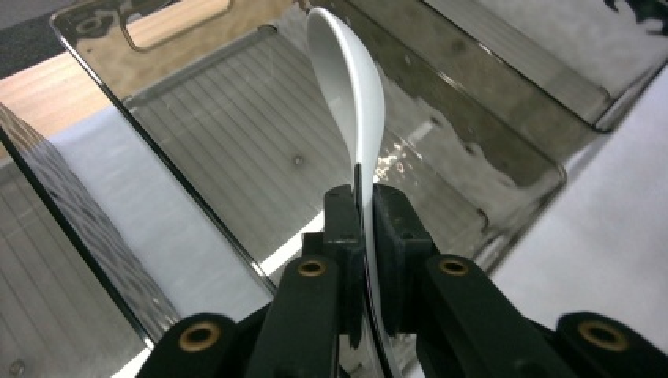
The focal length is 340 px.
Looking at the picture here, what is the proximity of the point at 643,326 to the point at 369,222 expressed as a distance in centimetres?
25.3

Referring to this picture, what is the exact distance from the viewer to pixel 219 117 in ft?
0.859

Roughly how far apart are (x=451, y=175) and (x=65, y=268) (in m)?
0.259

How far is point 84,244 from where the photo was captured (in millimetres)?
140

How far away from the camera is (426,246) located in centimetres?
7.5

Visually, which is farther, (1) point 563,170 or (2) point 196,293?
(2) point 196,293

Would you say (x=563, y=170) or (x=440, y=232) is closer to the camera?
(x=563, y=170)

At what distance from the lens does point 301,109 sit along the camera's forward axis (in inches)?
10.69

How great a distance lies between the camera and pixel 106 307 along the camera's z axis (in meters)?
0.197

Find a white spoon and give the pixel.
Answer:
(348, 87)

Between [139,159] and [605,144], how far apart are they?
0.374 metres

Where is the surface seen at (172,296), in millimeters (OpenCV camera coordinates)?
(-98, 65, 205)

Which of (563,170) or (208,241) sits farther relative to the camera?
(208,241)

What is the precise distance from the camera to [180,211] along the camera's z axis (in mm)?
229

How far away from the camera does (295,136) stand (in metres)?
0.261

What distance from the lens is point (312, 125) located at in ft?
0.873

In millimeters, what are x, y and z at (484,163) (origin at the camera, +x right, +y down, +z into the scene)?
(96, -17, 217)

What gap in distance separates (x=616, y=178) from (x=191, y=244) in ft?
1.078
